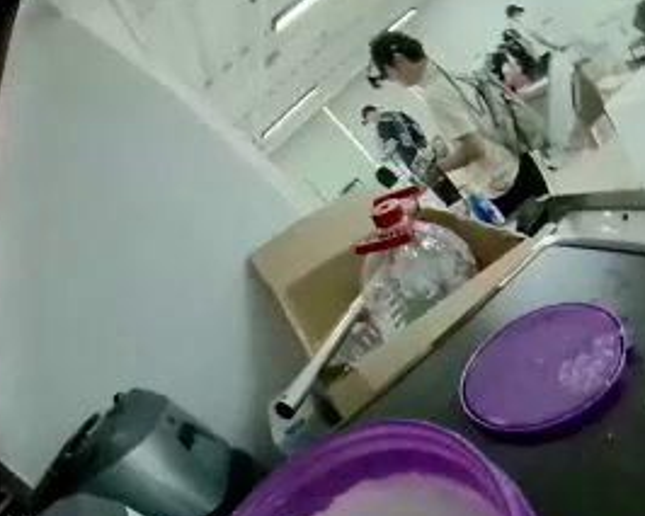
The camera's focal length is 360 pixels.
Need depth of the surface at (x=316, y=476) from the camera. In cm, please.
17.2cm
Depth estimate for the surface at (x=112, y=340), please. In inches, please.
48.4in
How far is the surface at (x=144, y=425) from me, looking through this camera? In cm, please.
83.9cm
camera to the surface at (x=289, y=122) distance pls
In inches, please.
218.7in
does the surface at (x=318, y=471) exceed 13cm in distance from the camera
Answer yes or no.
yes
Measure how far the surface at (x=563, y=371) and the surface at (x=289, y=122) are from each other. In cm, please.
566.8cm
